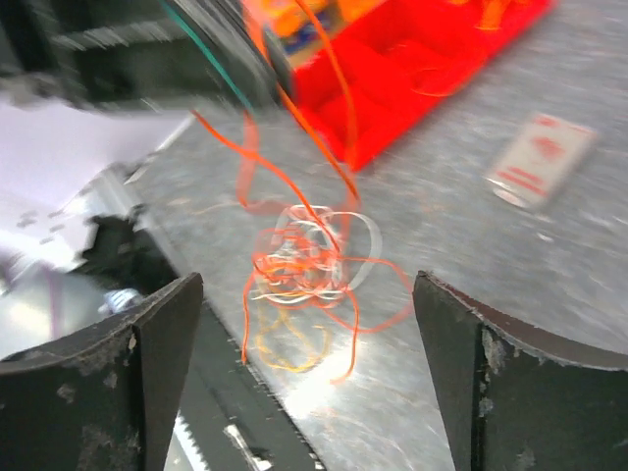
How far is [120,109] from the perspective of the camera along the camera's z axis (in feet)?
0.464

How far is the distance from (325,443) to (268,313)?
6.75 inches

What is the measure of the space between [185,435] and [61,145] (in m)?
0.545

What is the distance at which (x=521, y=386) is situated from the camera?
0.248ft

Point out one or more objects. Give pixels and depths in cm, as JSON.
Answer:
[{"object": "small white card", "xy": [540, 158], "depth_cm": 43.9}]

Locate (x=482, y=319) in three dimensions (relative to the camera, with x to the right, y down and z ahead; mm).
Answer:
(43, 21, 96)

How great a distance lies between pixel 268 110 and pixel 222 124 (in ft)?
2.087

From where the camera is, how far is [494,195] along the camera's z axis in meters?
0.468

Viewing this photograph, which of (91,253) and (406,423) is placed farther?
(91,253)

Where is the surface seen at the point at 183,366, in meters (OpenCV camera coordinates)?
(-0.043, 0.044, 0.128)

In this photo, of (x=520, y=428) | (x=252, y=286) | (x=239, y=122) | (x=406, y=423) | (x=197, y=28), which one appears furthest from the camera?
(x=239, y=122)

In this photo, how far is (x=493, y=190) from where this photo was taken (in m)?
0.470

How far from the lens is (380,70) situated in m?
0.509

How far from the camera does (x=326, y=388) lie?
447mm

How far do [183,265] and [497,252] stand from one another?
0.444m

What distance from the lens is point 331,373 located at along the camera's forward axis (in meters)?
0.452

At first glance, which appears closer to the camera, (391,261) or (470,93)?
(391,261)

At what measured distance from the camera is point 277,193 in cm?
59.0
